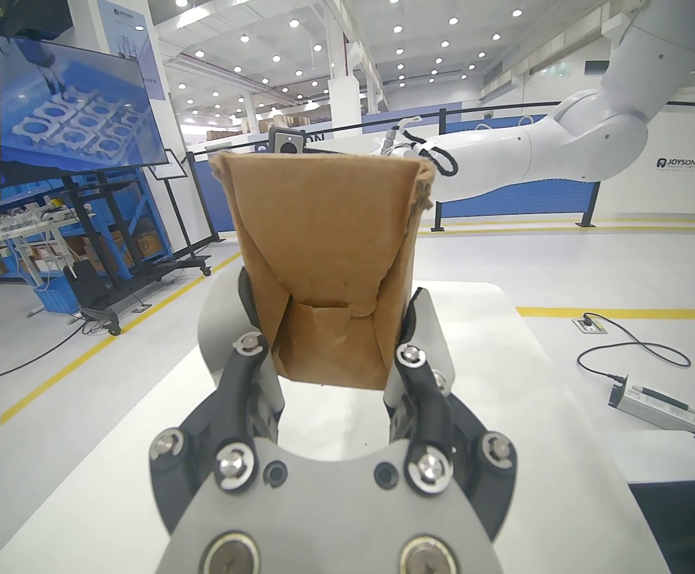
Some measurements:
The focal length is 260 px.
From where this photo was taken, how far away is point (371, 224)?
(A) 7.5 inches
(B) 3.5 inches
B
From where this photo was taken, how far away is point (467, 568)?
(A) 1.7 inches
(B) 3.6 inches
(C) 0.8 inches
(D) 0.4 inches
A
From where this photo was taken, how far away is point (357, 262)?
(A) 2.0 inches
(B) 3.8 inches
B
